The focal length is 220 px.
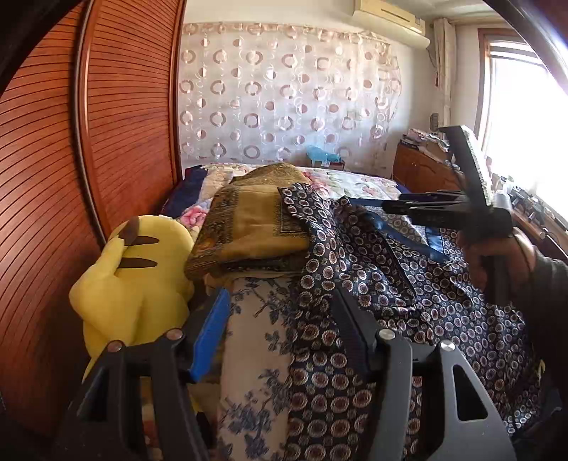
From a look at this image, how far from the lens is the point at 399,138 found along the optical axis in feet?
6.500

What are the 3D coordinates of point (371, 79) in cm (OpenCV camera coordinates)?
(87.8, -153.1, 161.2)

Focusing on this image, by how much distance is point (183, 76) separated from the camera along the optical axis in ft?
4.850

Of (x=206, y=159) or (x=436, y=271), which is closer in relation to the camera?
(x=436, y=271)

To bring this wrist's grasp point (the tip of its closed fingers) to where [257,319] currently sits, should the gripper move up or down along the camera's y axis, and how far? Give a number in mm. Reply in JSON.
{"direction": "down", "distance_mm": 54}

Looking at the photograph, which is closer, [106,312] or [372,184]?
[106,312]

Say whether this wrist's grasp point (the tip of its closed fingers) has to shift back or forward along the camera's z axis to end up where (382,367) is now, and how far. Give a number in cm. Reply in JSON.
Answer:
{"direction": "back", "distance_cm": 7.4}

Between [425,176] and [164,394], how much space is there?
86.89 inches

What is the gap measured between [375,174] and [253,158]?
133.2 centimetres

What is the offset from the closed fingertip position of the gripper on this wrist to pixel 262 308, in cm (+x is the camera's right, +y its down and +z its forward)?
(-2.1, 4.5, 9.8)

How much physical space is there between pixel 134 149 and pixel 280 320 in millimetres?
847

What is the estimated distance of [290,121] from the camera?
6.135 ft

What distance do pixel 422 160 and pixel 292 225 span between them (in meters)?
2.062

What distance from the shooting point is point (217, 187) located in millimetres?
1011

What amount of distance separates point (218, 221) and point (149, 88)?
34.00 inches

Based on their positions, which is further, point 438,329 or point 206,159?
point 206,159

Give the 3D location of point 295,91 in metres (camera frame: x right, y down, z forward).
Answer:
(0.122, -1.331, 1.704)

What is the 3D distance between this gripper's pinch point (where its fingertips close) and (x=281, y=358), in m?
0.095

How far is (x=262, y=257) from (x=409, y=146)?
2327 millimetres

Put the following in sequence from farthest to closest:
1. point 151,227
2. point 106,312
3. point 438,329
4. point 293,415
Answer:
point 151,227 → point 106,312 → point 438,329 → point 293,415

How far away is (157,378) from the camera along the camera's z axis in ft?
0.154

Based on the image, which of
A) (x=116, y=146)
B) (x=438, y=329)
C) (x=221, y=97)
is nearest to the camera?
(x=438, y=329)

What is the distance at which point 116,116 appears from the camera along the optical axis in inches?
19.56

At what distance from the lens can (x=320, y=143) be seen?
6.630 feet

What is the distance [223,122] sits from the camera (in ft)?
5.945

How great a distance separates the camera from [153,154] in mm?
836

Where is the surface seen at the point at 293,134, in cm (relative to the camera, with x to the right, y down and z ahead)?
(10.3, -97.8, 195.0)
